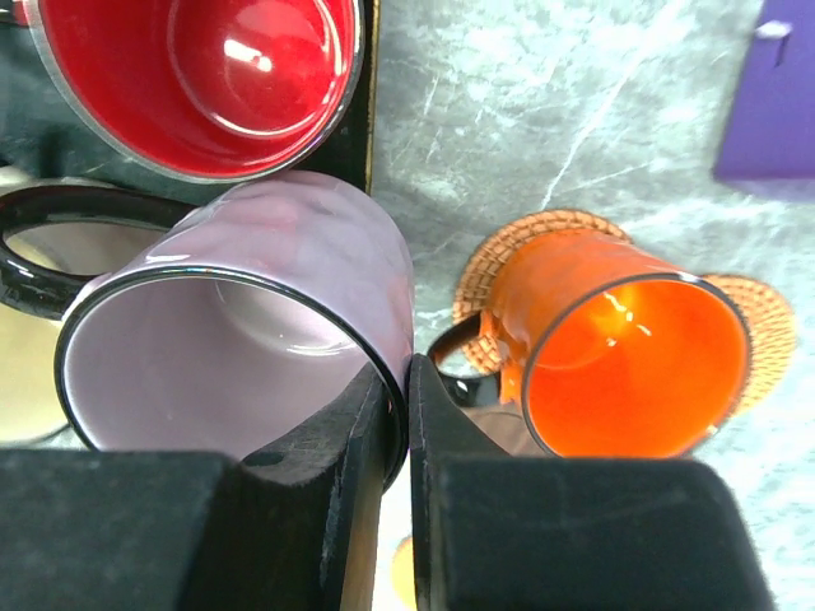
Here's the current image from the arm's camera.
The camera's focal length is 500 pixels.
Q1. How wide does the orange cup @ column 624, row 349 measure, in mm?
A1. 111 mm, roughly.

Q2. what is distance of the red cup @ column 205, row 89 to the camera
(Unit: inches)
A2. Depth: 8.4 in.

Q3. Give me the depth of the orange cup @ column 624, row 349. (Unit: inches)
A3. Maybe 10.1 in.

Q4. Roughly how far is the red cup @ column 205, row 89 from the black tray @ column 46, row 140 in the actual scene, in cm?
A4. Best guess: 7.9 cm.

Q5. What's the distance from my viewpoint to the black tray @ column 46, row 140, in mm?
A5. Roughly 223 mm from the viewpoint.

